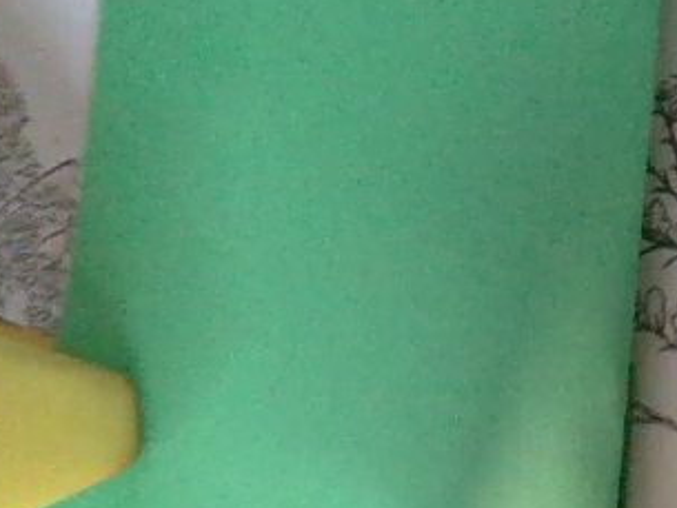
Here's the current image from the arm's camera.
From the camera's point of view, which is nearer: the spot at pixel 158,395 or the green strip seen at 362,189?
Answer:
The green strip seen at 362,189
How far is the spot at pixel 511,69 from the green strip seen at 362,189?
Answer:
2.6 centimeters
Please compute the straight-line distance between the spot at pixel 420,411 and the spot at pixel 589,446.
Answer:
2.4 centimeters
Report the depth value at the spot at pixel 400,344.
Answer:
11.0 centimeters
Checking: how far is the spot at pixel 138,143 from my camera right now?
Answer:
14.6 centimeters
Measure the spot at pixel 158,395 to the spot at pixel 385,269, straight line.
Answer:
5.1 centimeters
